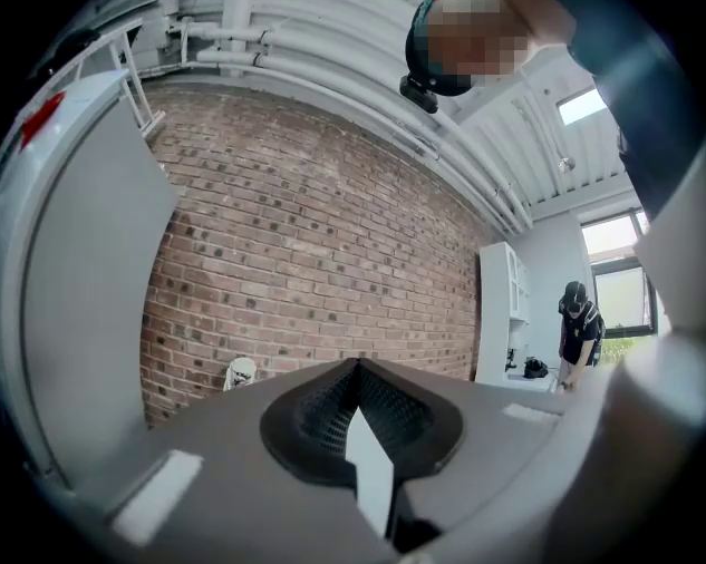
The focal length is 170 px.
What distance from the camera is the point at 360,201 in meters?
0.887

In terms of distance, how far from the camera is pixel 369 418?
91mm

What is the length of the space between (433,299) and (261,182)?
1.181 meters

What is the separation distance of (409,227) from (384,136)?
31.57 inches

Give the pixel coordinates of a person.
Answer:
(578, 333)

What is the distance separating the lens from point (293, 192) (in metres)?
0.731

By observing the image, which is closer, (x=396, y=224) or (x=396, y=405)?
(x=396, y=405)

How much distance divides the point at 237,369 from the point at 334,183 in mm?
948

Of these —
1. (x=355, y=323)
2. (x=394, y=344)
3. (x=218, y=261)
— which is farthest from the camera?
(x=394, y=344)

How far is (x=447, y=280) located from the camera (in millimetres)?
1134

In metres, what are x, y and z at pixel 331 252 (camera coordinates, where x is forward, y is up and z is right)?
(0.782, 0.139, -0.100)

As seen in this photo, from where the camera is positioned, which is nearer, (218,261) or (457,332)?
(218,261)

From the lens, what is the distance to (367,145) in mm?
976

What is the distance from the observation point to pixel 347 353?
757 mm

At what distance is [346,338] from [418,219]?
0.904 metres

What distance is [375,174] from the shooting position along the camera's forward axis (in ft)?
3.155

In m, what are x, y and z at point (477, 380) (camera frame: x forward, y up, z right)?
(1.082, -0.815, 1.019)

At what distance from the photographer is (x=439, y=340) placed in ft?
3.401
